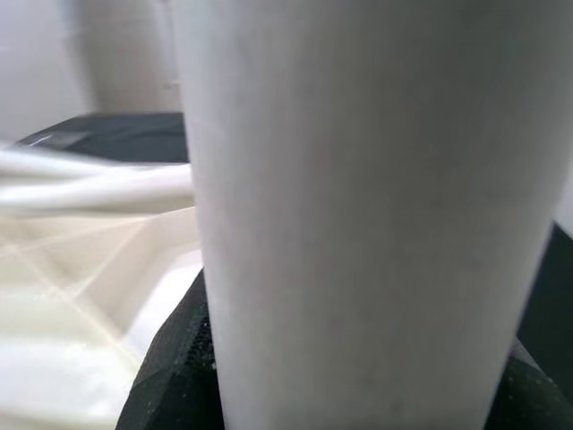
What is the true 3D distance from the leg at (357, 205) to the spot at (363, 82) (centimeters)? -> around 1.4 centimeters
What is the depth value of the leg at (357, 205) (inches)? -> around 1.7 inches
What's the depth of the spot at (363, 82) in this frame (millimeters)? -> around 38 millimeters
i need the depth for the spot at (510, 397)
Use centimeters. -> around 6.0 centimeters
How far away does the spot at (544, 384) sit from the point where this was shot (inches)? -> around 2.4 inches
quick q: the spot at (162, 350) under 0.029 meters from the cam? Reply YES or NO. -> NO
